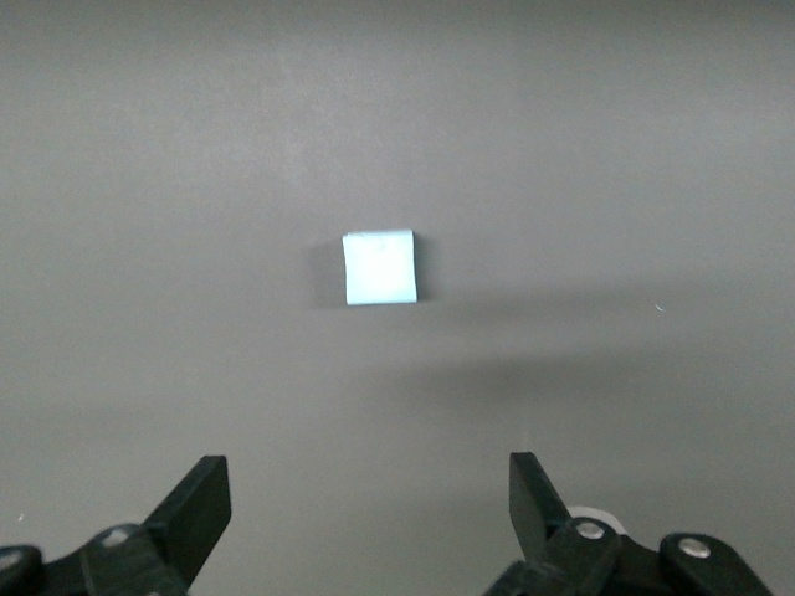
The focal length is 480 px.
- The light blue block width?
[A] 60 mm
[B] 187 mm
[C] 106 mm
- [A]
